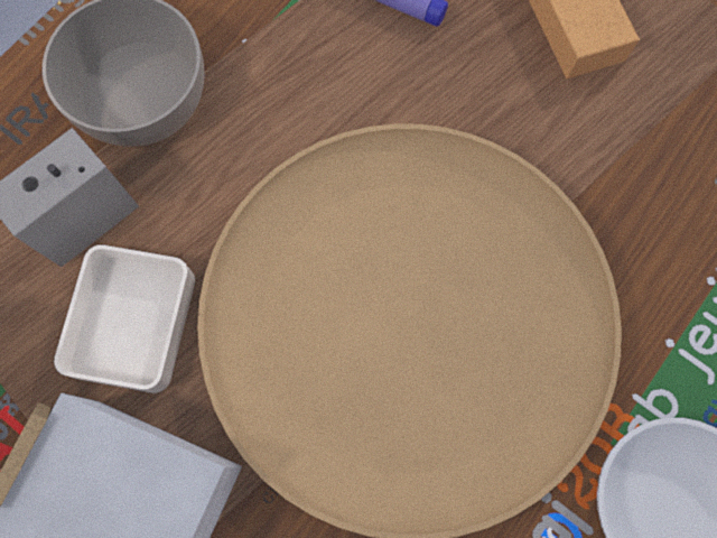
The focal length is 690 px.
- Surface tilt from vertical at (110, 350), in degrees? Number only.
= 90
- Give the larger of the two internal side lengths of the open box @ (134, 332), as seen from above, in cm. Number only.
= 7.9
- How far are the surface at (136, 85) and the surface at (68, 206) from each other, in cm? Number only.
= 12.4
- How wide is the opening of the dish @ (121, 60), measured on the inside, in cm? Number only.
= 9.8
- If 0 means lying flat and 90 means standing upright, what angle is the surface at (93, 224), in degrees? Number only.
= 90
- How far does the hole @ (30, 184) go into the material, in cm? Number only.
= 1.0
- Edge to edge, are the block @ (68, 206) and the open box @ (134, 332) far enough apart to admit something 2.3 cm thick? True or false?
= False
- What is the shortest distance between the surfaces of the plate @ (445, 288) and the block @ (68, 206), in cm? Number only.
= 6.7
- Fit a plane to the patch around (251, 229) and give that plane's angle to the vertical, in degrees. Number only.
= 61
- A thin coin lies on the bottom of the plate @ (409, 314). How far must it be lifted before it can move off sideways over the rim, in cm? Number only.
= 1.9
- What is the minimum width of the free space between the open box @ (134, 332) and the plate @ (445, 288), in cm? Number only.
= 1.1
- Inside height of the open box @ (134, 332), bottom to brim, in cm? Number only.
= 2.0
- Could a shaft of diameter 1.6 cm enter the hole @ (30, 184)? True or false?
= False
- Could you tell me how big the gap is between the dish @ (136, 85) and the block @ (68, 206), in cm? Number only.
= 1.2
